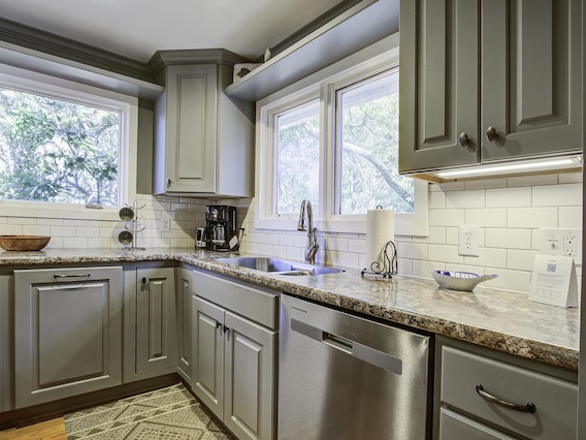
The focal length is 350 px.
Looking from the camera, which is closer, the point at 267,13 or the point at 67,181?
the point at 267,13

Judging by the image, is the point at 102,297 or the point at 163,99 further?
the point at 163,99

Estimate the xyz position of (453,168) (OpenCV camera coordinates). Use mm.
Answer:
(576, -184, 1271)

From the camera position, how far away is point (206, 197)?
120 inches

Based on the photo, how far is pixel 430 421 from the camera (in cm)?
92

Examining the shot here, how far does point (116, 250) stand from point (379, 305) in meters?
2.25

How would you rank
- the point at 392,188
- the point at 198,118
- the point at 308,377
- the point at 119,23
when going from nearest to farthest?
the point at 308,377 → the point at 392,188 → the point at 119,23 → the point at 198,118

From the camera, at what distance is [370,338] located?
3.50ft

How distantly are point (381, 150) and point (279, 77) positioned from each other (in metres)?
0.94

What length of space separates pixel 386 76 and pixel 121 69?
6.87ft

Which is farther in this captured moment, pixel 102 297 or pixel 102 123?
pixel 102 123

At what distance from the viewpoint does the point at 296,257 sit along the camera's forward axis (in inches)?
94.9

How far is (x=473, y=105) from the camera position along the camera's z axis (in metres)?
1.17

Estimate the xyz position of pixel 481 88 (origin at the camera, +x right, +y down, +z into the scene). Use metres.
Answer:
(0.61, -0.42, 1.14)

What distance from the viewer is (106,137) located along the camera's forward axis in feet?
9.31

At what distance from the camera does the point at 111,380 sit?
2.19 m

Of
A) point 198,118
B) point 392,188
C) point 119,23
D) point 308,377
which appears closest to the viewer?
point 308,377

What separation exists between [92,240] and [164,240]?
0.56 metres

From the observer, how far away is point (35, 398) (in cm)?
197

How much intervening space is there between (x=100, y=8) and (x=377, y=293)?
2.34 meters

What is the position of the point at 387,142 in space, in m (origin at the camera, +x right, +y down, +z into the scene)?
(0.52, -0.43, 1.93)

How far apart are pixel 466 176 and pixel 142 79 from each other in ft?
8.55

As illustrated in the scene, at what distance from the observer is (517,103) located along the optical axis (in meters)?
1.06
